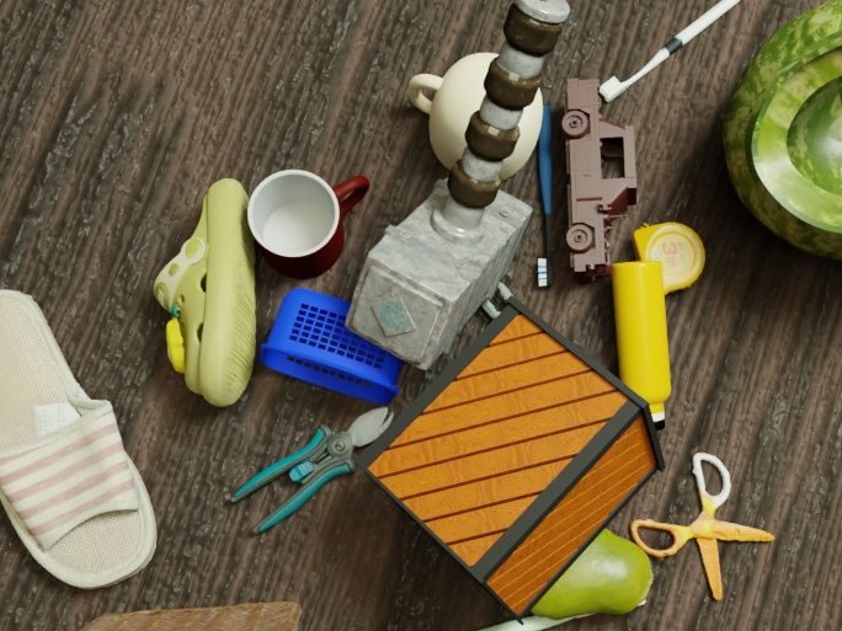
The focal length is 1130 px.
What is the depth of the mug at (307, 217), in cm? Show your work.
Edge pixels: (249, 195), (365, 195)
Physical span across the line of sight ≈ 9.7 cm
Span in pixels = 365 − 249 = 116 px
Depth = focal length × physical span / span in pixels = 1130 × 9.7 / 116 = 94.5 cm
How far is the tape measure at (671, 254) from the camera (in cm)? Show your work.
Edge pixels: (636, 253), (705, 253)
Physical span across the line of sight ≈ 6.1 cm
Span in pixels = 705 − 636 = 69 px
Depth = focal length × physical span / span in pixels = 1130 × 6.1 / 69 = 99.9 cm
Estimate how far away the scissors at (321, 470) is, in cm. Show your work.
Edge pixels: (257, 526), (385, 430)
Physical span across the line of sight ≈ 13.3 cm
Span in pixels = √((385 − 257)² + (526 − 430)²) = 160 px
Depth = focal length × physical span / span in pixels = 1130 × 13.3 / 160 = 93.9 cm
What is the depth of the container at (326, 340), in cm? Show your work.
Edge pixels: (272, 324), (402, 367)
Physical span across the line of sight ≈ 11.1 cm
Span in pixels = √((402 − 272)² + (367 − 324)²) = 137 px
Depth = focal length × physical span / span in pixels = 1130 × 11.1 / 137 = 91.6 cm
